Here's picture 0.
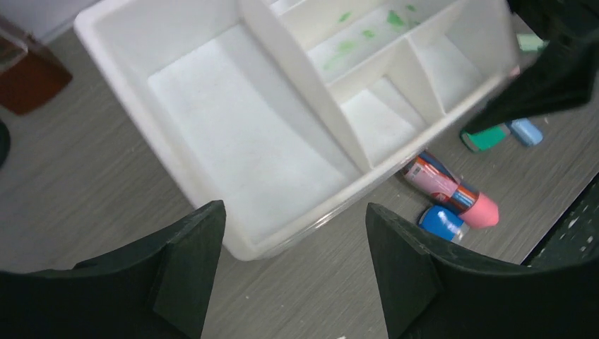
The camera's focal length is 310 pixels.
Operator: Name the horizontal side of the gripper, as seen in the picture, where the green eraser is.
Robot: right
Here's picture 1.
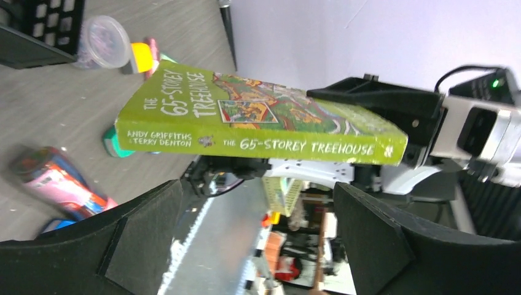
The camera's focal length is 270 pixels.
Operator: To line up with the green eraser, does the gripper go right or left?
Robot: left
